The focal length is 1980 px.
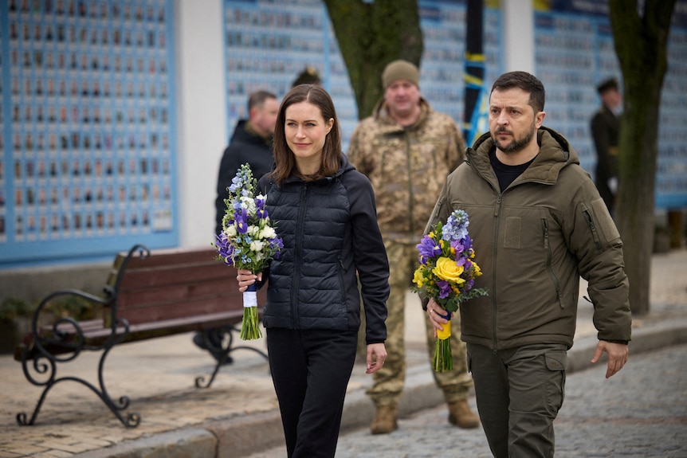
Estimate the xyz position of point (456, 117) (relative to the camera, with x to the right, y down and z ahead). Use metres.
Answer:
(1.72, -1.70, 30.10)

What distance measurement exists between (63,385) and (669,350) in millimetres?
6182

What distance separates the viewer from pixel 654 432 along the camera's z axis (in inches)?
485

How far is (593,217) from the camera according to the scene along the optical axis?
26.4ft

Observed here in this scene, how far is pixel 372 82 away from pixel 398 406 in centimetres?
417

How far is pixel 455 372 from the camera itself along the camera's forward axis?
42.4 feet

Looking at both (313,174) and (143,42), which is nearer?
(313,174)

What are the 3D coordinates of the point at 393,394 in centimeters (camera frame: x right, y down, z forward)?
(32, 108, 1290)

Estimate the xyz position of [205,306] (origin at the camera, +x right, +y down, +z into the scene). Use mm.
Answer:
(-982, 549, 14039)

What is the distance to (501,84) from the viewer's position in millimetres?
8282

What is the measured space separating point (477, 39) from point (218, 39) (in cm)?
652

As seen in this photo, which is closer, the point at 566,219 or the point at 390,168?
the point at 566,219

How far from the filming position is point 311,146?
8.44 metres

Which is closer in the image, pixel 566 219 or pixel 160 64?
pixel 566 219

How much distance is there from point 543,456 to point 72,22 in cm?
1435

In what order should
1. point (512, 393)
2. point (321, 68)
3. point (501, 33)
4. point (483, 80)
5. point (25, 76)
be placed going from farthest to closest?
point (501, 33) > point (321, 68) > point (25, 76) > point (483, 80) > point (512, 393)

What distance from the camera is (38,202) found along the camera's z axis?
68.8 feet

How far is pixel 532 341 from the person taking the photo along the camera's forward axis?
318 inches

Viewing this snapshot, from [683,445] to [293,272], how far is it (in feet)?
13.3

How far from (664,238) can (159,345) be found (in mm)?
15825

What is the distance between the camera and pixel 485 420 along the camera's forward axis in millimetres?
8401

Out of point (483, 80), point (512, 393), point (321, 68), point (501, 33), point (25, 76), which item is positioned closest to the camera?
point (512, 393)

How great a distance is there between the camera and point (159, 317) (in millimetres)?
13296
